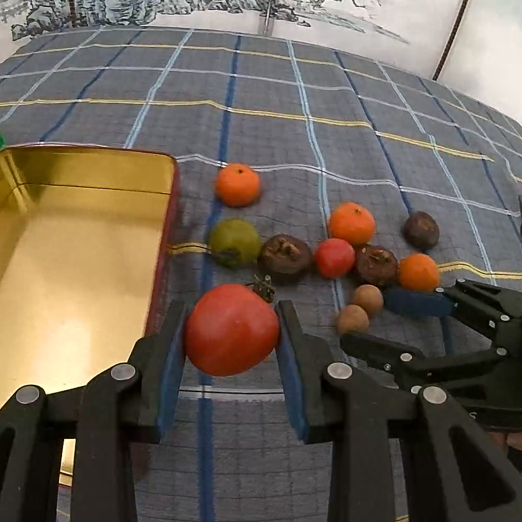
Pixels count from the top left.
toward the gold-lined tin at pixel (108, 173), the camera-relative depth direction for the big red tomato at pixel (232, 328): farther
Horizontal move in the image needed to bring the big red tomato at pixel (232, 328) to the gold-lined tin at pixel (108, 173): left.
Considering only the image's vertical axis, the way the big red tomato at pixel (232, 328) lies from the gold-lined tin at pixel (108, 173) is down.
